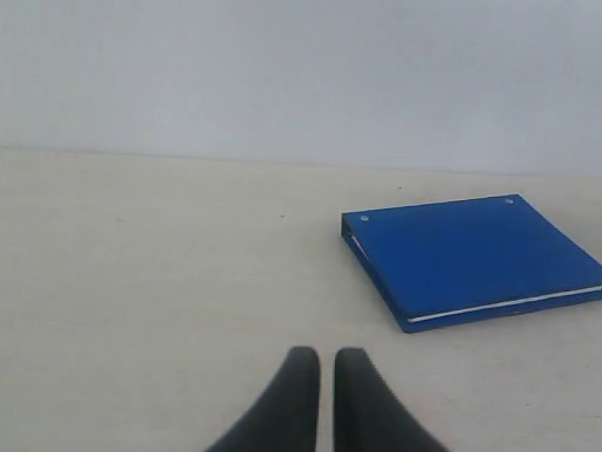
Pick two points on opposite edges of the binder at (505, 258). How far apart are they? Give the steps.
Physical size: about 19.2 cm
Edges: (366, 273), (584, 250)
Apparent size = sqrt((584 - 366)^2 + (273 - 250)^2) = 219 px
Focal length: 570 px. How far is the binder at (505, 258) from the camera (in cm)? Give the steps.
Depth = focal length * physical size / apparent size = 570 * 19.2 / 219 = 50.0 cm
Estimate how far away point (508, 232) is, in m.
0.523
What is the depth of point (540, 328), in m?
0.439
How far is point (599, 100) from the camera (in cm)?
63.7
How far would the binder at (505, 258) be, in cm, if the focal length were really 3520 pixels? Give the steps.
Depth = focal length * physical size / apparent size = 3520 * 19.2 / 219 = 308.6 cm
